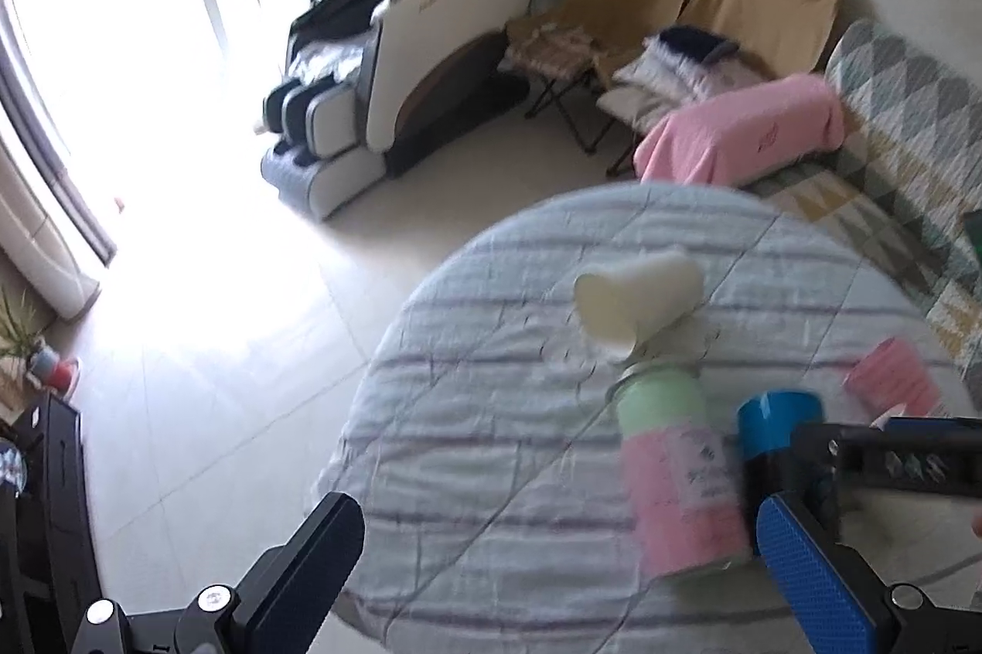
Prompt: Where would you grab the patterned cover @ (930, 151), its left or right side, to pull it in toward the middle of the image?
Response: left

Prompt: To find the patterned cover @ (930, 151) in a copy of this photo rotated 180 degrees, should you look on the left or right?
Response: left

